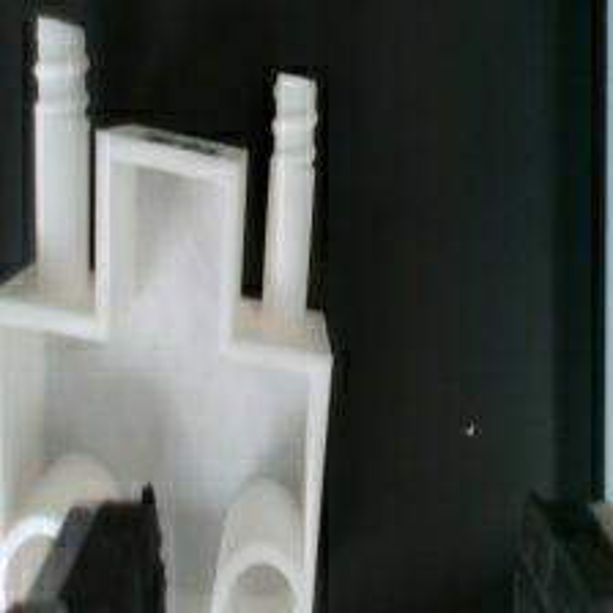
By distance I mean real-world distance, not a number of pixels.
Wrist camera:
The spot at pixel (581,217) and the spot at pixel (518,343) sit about 3 centimetres from each other.
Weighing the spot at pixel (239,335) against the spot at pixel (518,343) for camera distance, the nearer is the spot at pixel (239,335).
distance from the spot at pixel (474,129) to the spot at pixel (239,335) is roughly 9 centimetres
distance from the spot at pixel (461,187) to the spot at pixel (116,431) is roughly 14 centimetres
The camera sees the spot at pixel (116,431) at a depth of 16 centimetres.
